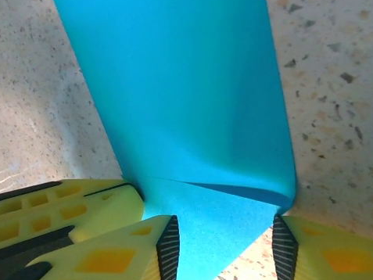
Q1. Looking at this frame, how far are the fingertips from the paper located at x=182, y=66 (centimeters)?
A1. 5.3 cm

